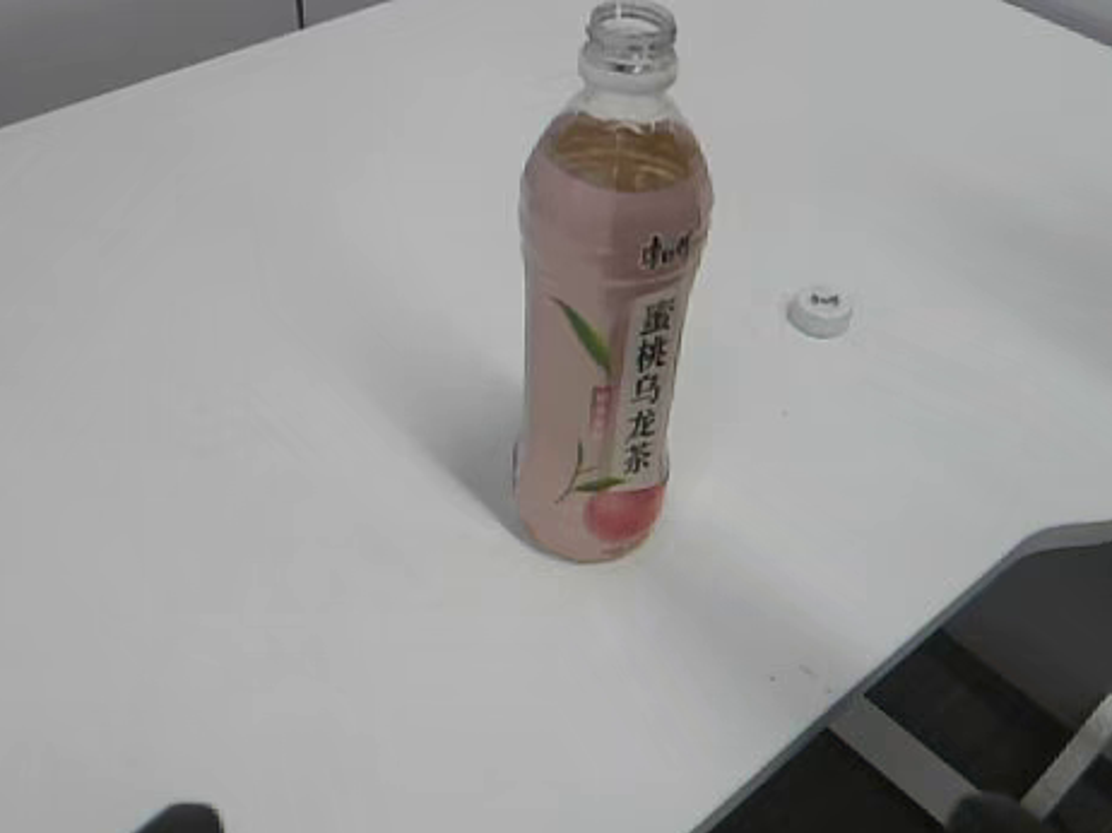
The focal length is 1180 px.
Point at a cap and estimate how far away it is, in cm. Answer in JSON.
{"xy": [821, 306], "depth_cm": 56.5}
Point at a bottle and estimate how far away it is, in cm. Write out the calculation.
Position in the image: (614, 314)
Endpoints: (525, 279), (694, 283)
Apparent span = √((694 − 525)² + (283 − 279)²) = 169 px
Physical span ≈ 5.4 cm
Distance = focal length × physical span / apparent span = 1180 × 5.4 / 169 = 37.7 cm
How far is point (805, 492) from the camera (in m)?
0.499
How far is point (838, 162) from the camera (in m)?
0.680
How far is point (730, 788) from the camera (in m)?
0.403
